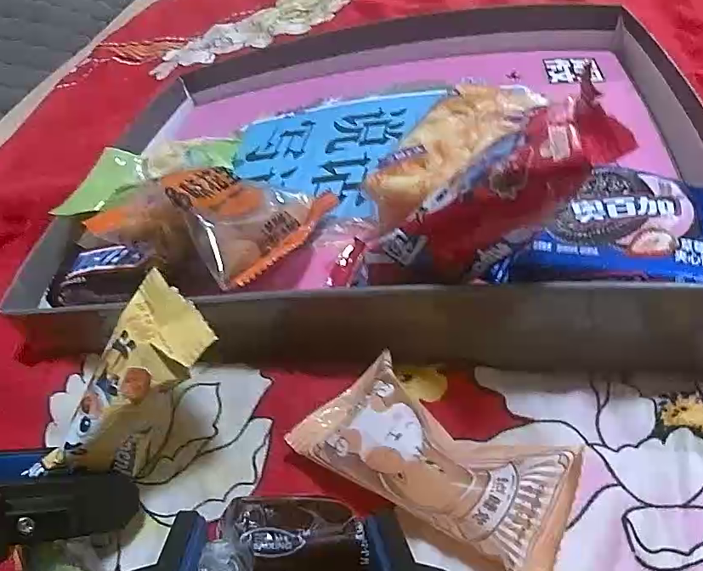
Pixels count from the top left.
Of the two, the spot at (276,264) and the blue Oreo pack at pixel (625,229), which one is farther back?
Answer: The spot at (276,264).
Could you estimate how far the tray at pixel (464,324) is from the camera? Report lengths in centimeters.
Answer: Approx. 14.1 cm.
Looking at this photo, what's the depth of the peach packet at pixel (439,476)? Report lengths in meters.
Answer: Approx. 0.113 m.
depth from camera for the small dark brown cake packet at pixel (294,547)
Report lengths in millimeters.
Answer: Approx. 98 mm.
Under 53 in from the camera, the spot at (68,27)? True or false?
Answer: True.
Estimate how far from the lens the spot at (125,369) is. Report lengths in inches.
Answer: Approx. 4.9 in.
